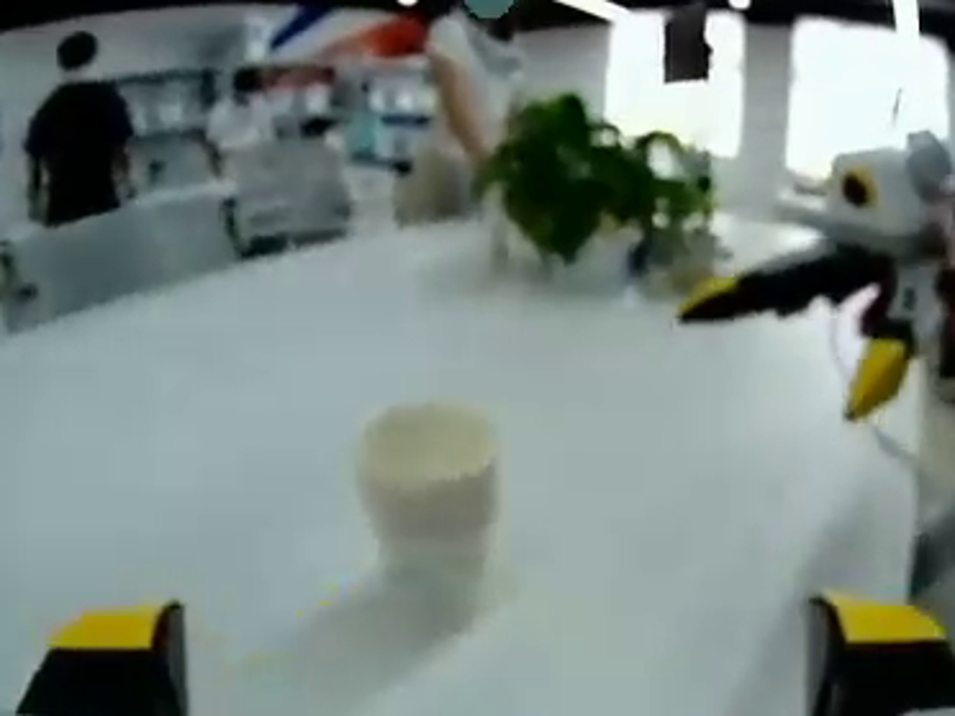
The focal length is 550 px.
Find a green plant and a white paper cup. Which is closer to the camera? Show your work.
Green plant: pixel (571, 178), depth ≈ 77.2 cm
White paper cup: pixel (440, 527), depth ≈ 25.8 cm
Compare the depths: 25.8 < 77.2
Closer: white paper cup
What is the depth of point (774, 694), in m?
0.244
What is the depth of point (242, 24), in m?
4.068
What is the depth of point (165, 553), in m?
0.345
